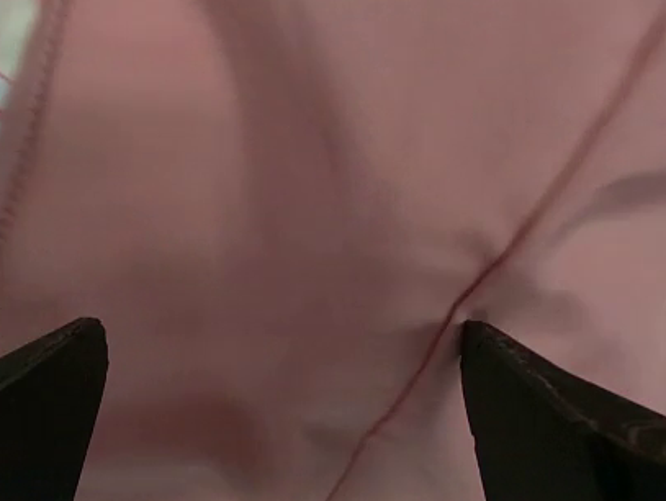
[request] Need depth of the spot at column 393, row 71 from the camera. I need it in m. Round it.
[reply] about 0.14 m
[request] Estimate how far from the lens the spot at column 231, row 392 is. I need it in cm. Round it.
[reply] about 17 cm
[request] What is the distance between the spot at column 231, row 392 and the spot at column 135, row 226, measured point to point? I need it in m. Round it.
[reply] about 0.05 m
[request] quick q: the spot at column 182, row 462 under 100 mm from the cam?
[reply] no
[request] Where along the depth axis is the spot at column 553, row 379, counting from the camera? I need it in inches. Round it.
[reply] about 4 in
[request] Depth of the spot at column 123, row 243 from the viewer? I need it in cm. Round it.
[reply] about 15 cm
